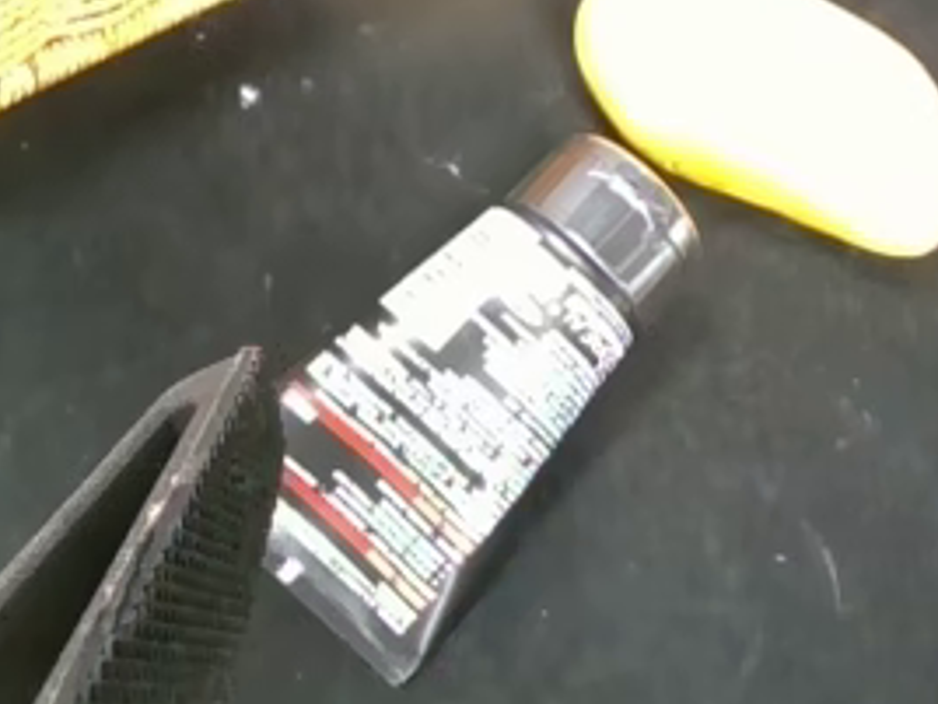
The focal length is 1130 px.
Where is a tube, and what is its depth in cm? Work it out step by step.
Location: (442, 394)
Edge pixels: (305, 600), (602, 142)
Apparent size = √((602 − 305)² + (600 − 142)²) = 546 px
Physical size ≈ 13.0 cm
Depth = focal length × physical size / apparent size = 1130 × 13.0 / 546 = 26.9 cm
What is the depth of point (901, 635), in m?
0.30
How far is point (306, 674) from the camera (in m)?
0.26
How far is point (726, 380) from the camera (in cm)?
31.3
